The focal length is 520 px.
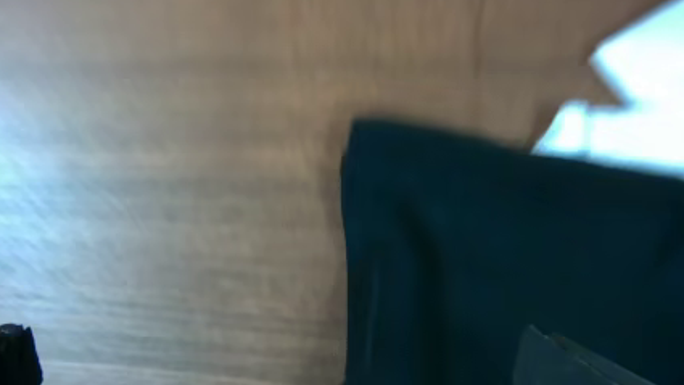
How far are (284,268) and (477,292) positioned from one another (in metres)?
0.081

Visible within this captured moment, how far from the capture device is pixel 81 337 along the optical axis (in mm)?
223

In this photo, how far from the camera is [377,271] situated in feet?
0.748

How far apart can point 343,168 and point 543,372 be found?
149 mm

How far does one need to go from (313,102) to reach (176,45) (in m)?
0.072

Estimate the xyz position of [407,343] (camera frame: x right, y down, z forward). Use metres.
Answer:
(0.026, 0.062, 0.224)

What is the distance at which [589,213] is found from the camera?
231 mm

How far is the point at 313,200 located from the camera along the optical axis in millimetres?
232

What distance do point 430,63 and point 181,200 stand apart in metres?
0.129

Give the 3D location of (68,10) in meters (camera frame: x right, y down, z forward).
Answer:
(-0.138, -0.091, 0.243)

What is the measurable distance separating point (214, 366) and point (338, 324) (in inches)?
2.20

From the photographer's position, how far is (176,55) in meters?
0.240

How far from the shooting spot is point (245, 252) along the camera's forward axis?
0.229 meters

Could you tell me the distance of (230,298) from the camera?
226 millimetres

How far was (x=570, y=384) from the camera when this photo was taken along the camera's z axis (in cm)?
8.6

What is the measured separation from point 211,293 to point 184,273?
1.5cm

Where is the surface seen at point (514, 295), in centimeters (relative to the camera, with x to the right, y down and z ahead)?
(7.0, 4.2, 22.8)

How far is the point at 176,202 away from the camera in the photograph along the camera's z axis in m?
0.231
